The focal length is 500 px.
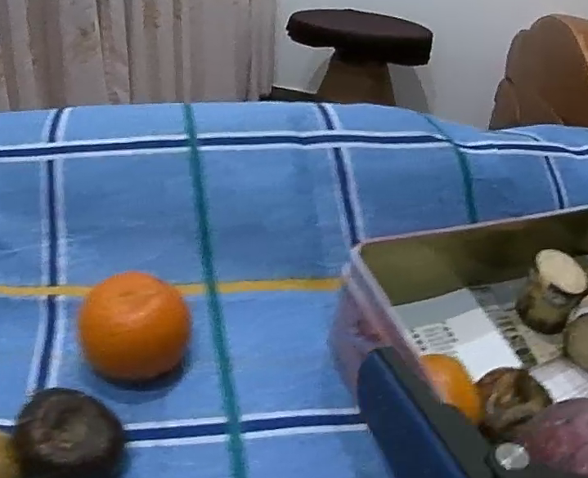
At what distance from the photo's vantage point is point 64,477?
0.440 feet

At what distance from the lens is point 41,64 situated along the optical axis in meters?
1.09

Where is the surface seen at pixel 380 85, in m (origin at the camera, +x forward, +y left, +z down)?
(1.994, -0.381, -0.619)

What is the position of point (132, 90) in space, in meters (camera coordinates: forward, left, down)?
(1.433, 0.483, -0.461)

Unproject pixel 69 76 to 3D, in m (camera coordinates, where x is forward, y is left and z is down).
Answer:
(1.137, 0.561, -0.421)

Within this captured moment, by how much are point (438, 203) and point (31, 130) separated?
236mm

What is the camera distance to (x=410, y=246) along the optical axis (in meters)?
0.23

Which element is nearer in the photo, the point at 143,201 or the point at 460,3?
the point at 143,201

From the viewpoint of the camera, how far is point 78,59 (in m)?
1.13

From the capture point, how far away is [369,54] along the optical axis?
6.140 feet

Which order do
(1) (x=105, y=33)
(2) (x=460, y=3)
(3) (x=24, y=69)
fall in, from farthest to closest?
(2) (x=460, y=3) > (1) (x=105, y=33) > (3) (x=24, y=69)

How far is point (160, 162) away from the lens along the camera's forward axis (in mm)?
253

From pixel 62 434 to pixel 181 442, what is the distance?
0.05 meters

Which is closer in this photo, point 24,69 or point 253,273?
point 253,273

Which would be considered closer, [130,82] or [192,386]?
[192,386]

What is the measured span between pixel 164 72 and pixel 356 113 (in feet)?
4.82

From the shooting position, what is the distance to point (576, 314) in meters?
0.23

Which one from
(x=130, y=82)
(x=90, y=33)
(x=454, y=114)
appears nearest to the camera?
(x=90, y=33)

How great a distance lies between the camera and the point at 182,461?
167mm

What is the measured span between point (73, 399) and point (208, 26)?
1.92 meters

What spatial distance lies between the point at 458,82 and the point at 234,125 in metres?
2.39

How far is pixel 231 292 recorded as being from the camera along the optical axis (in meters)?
0.24

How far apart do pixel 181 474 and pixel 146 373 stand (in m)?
0.04
